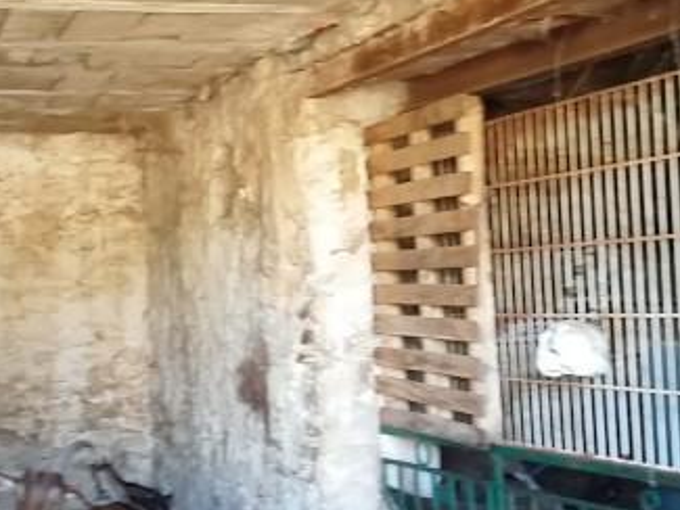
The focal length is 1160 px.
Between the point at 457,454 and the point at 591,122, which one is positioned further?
the point at 457,454

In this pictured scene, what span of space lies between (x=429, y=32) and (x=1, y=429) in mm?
5415

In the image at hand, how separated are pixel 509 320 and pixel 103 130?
4636mm

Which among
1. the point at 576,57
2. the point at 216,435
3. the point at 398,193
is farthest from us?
the point at 216,435

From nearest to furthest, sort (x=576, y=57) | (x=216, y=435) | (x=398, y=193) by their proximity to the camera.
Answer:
(x=576, y=57) < (x=398, y=193) < (x=216, y=435)

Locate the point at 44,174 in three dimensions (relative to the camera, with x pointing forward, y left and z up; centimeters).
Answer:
(852, 216, 59)

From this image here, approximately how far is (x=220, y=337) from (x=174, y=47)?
1.88 meters

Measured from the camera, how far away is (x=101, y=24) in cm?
489

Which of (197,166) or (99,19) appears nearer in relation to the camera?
(99,19)

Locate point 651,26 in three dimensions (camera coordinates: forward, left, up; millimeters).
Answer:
(3796, -1002, 735)

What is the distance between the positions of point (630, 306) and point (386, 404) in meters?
1.61

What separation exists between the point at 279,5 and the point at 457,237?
3.94 ft

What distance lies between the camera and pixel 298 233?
5.42 m

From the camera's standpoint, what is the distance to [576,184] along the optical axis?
4.26 m

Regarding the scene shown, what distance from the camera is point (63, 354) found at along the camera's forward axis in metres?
8.58

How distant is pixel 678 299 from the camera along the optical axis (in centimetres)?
383

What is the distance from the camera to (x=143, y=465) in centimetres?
865

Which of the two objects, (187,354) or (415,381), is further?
(187,354)

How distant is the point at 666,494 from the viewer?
4229 millimetres

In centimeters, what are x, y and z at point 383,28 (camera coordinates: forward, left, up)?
(458, -17, 88)

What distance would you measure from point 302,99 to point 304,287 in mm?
862

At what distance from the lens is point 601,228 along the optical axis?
415 cm

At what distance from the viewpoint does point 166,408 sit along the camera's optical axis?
8215 millimetres
